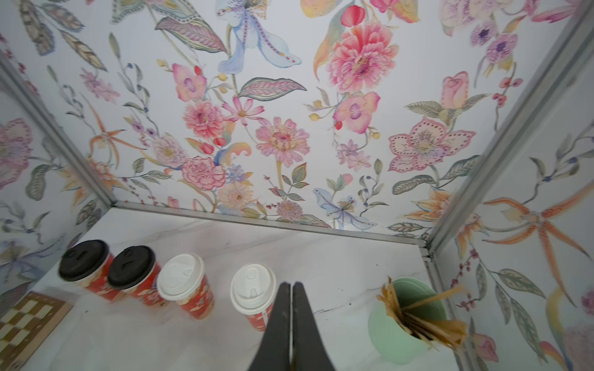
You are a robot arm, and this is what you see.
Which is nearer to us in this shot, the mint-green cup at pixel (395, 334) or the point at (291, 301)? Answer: the point at (291, 301)
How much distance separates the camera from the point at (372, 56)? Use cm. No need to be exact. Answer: About 41 centimetres.
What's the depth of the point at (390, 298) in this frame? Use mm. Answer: About 377 millimetres.
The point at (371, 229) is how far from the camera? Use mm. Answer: Close to 697 millimetres.
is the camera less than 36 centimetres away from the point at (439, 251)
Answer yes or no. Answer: no
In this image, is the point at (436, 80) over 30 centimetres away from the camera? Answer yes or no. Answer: yes
